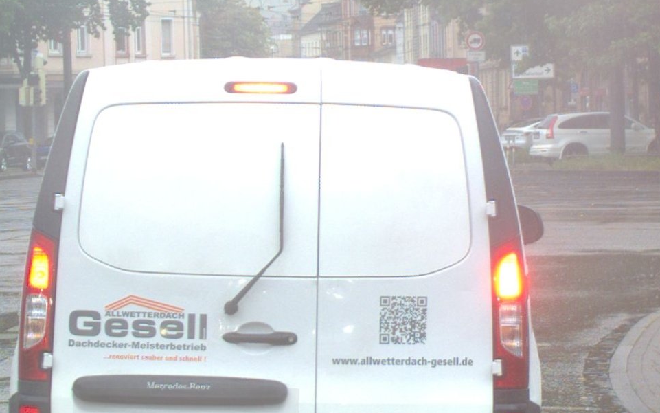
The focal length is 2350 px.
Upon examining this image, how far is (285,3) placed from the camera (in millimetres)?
7440

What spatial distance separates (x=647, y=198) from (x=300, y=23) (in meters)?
1.24

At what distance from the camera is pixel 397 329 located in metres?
7.41

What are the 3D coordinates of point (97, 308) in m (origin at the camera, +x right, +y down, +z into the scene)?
(-0.74, 0.32, 7.46)

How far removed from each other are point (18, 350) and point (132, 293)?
1.45ft

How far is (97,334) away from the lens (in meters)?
7.45

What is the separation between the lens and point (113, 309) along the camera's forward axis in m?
7.46

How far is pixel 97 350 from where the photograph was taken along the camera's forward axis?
746 centimetres

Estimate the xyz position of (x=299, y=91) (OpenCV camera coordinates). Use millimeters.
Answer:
(-97, -366, 7510)

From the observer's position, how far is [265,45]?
24.5 feet

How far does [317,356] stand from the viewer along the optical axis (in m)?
7.45

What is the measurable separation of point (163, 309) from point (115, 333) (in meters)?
0.17

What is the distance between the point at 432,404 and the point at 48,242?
1.32 metres

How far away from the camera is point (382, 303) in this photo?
24.3 ft

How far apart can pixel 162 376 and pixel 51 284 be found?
488 mm

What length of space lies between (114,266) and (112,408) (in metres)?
0.45

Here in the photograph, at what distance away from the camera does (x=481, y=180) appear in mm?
7484

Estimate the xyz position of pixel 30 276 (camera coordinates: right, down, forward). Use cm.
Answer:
(-95, 22, 747)
